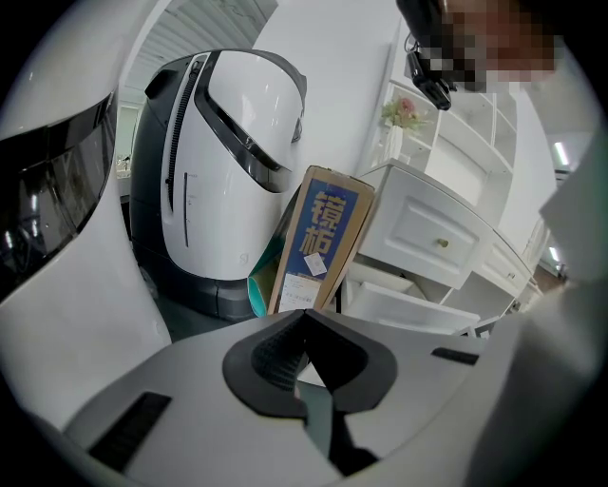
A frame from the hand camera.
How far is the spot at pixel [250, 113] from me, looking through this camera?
30.3 centimetres
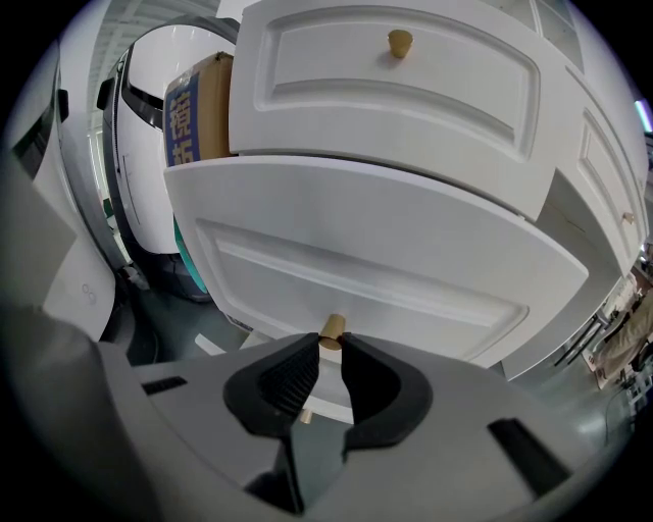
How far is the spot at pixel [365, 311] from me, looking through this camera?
11.6 centimetres
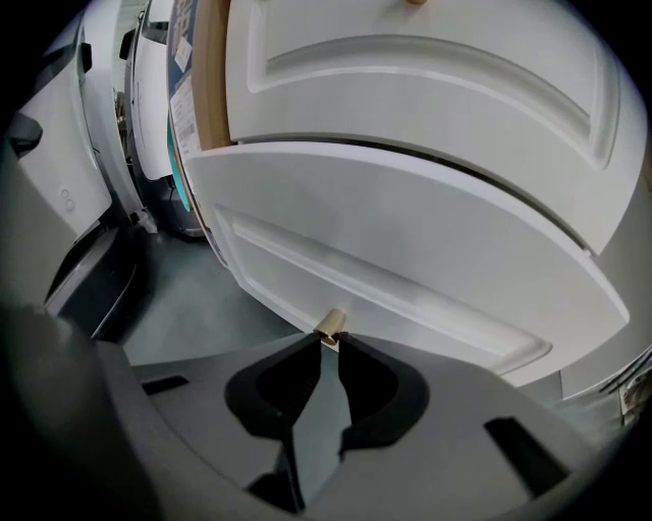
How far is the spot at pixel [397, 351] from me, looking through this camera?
7.4 centimetres
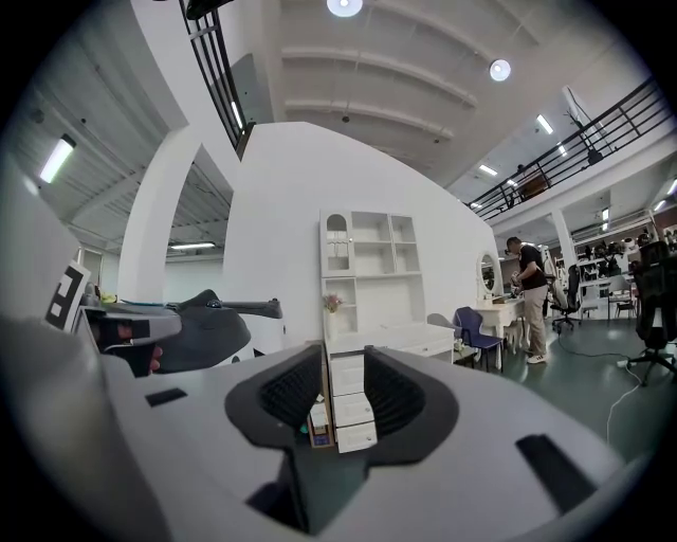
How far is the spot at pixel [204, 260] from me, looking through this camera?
280.8 centimetres
